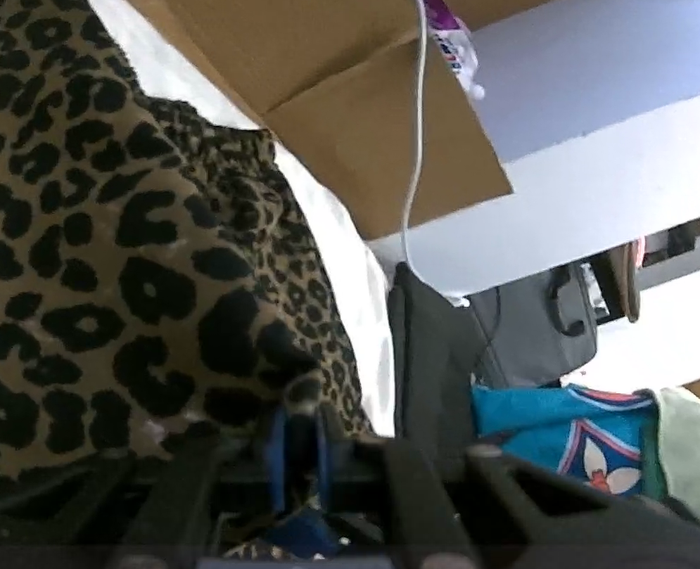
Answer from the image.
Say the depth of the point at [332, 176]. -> about 0.687 metres
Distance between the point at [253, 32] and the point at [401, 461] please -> about 0.528 metres
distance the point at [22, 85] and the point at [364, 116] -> about 0.448 metres
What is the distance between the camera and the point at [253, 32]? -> about 0.513 metres
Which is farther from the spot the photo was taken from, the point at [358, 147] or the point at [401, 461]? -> the point at [358, 147]
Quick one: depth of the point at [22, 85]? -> about 0.209 metres
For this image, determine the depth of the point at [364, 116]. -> about 0.608 metres
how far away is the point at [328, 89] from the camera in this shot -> about 0.573 metres
